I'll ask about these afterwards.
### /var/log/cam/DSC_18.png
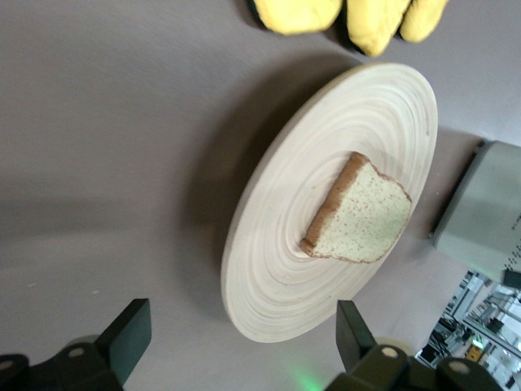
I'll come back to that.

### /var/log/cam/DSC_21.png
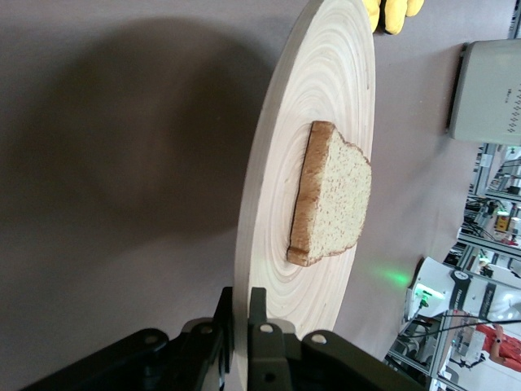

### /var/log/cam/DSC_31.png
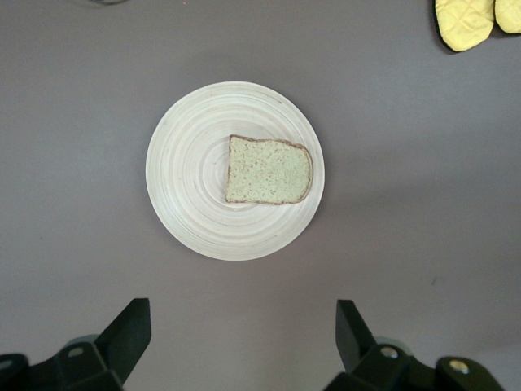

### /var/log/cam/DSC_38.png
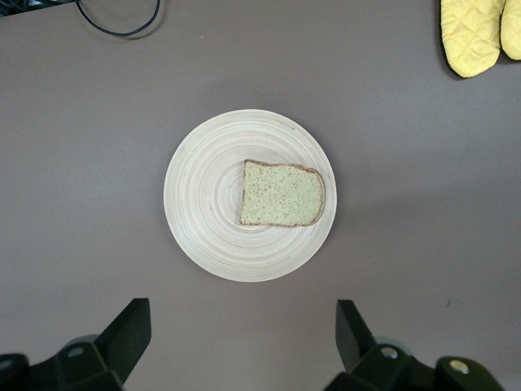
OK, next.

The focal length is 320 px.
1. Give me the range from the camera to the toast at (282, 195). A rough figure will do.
About 22 inches
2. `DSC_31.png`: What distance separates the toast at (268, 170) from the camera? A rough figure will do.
About 21 inches
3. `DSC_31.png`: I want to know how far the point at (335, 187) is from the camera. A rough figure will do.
About 23 inches
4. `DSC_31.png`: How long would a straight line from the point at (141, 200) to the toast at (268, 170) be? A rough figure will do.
About 10 inches
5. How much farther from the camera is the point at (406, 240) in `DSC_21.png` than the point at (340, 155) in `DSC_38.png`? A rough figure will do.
10 inches
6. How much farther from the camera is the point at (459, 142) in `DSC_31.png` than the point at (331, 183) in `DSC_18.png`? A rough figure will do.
10 inches
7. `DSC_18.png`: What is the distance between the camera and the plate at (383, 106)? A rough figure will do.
About 12 inches
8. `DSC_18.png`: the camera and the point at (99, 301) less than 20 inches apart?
Yes
